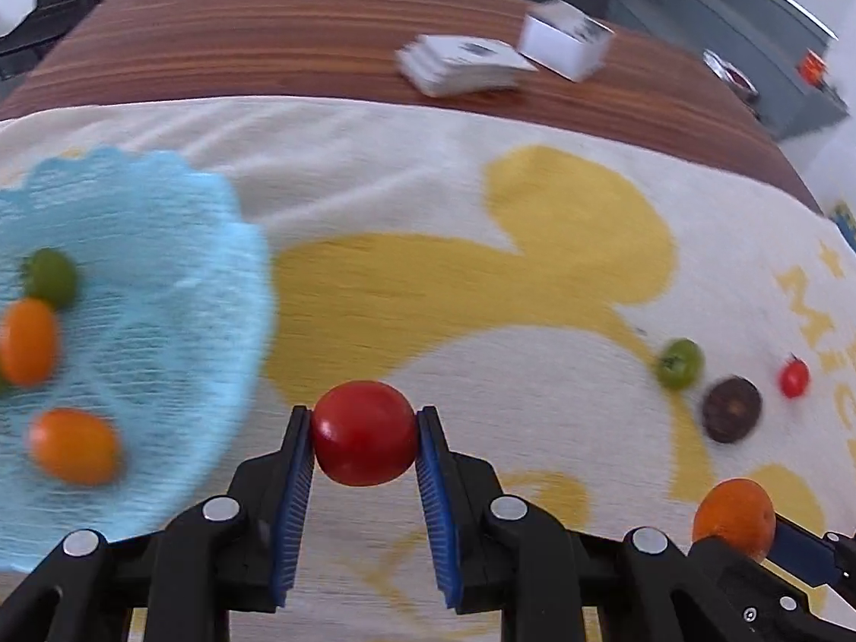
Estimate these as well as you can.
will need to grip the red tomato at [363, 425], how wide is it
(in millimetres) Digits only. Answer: 25
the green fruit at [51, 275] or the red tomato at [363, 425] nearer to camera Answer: red tomato
